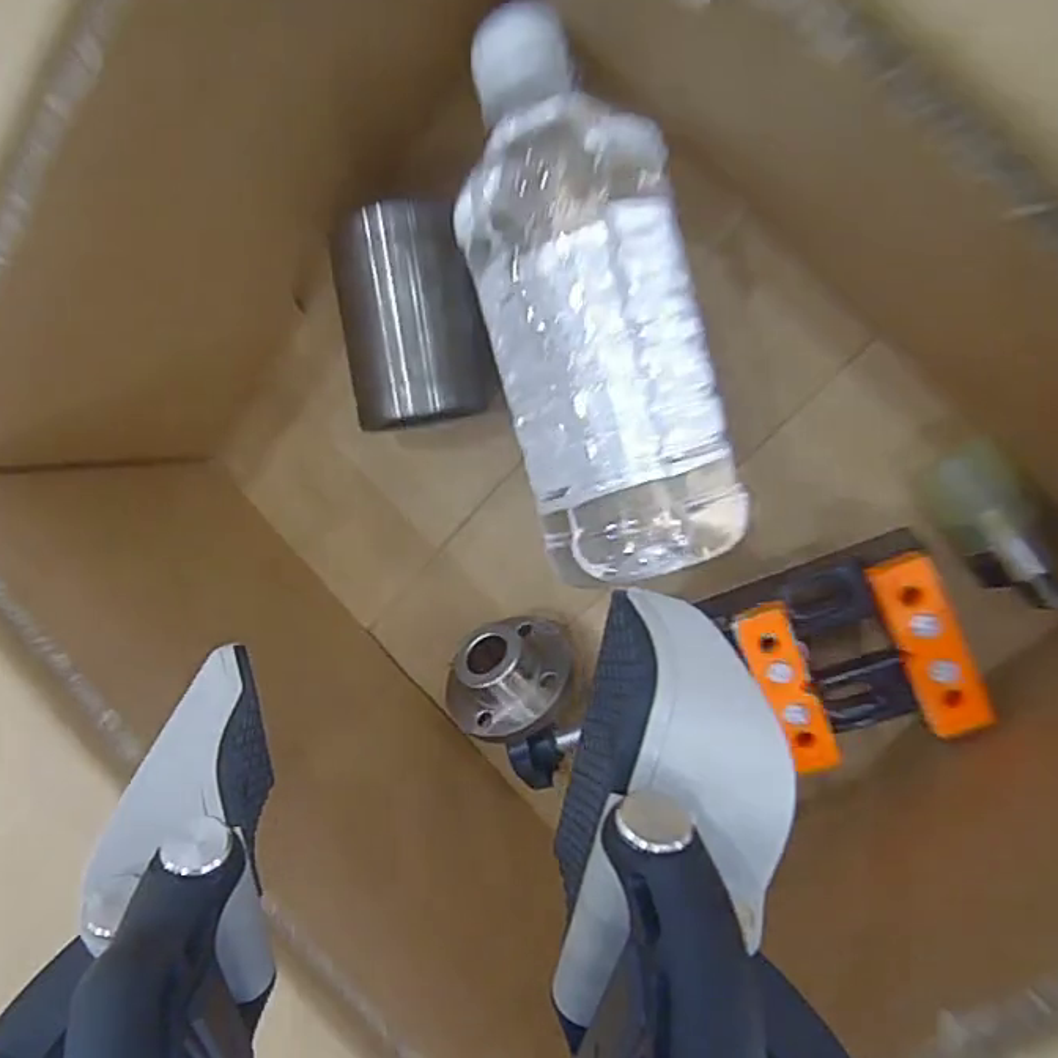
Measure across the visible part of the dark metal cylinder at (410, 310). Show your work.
Actual size ≈ 7.7 cm
Edges: (389, 199), (432, 423)
Apparent size = √((432 - 389)² + (423 - 199)²) = 228 px
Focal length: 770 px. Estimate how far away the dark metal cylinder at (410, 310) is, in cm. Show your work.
Depth = focal length × actual size / apparent size = 770 × 7.7 / 228 = 26.0 cm
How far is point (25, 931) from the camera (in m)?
0.220
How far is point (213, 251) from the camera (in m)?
0.256
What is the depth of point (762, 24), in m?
0.136
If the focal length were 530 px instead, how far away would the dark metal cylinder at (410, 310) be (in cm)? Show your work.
Depth = focal length × actual size / apparent size = 530 × 7.7 / 228 = 17.9 cm
